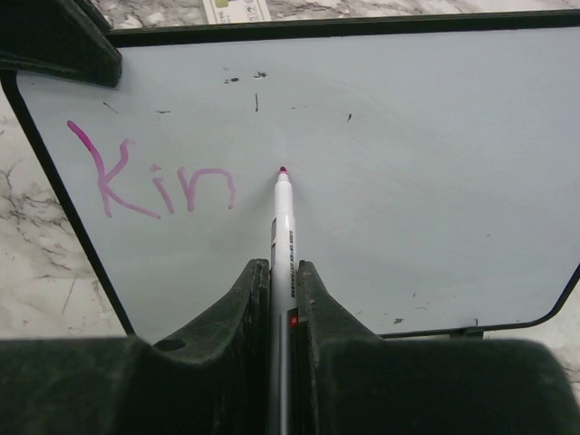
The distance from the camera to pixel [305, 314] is 3.5 inches.
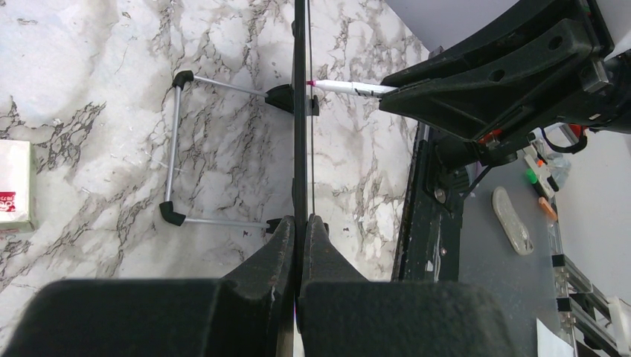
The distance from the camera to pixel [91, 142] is 10.3 inches.
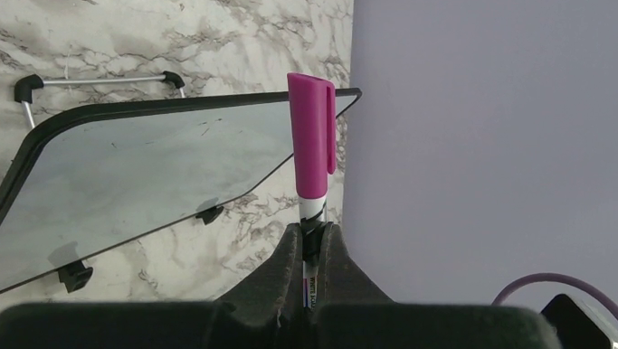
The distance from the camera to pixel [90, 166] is 7.8 inches.
